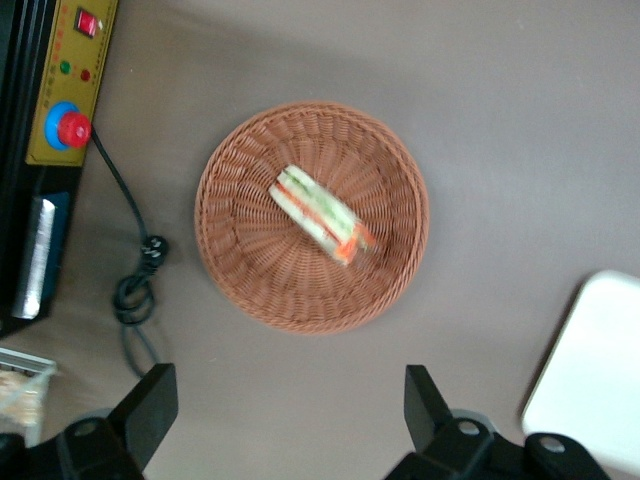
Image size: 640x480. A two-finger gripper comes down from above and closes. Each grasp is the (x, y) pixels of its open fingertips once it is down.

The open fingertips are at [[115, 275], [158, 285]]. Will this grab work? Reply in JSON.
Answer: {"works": true}

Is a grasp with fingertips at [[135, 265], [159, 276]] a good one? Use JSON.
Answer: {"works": true}

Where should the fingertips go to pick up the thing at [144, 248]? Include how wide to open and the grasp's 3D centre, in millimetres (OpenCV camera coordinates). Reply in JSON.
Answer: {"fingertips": [[128, 263], [154, 289]], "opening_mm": 51, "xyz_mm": [-261, 45, 556]}

